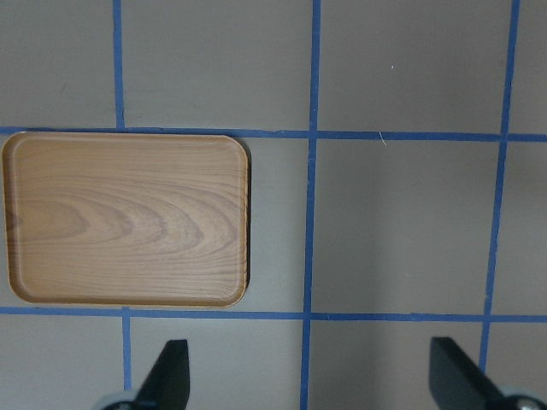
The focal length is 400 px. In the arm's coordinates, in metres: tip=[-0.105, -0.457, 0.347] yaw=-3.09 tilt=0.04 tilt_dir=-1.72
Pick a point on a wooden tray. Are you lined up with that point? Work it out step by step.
Wooden tray: pixel (120, 218)
Spot straight below the gripper: (285, 229)
Offset right in the picture ≈ -0.213 m
Offset up in the picture ≈ 0.019 m
Picture right, in the arm's axes = (cos(yaw), sin(yaw)) = (cos(-3.09), sin(-3.09)) = (-0.999, -0.052)
Picture up, in the arm's axes = (-sin(yaw), cos(yaw)) = (0.052, -0.999)
Move = offset right × picture right + offset up × picture up = -0.213 × (-0.999, -0.052) + 0.019 × (0.052, -0.999) = (0.214, -0.008) m
Goal = tip + move = (-0.105, -0.457) + (0.214, -0.008) = (0.109, -0.465) m
Length of the move = √(0.214² + (-0.008)²) = 0.214 m
Lined up (within 0.02 m)? 0.214 ≥ 0.02, so no
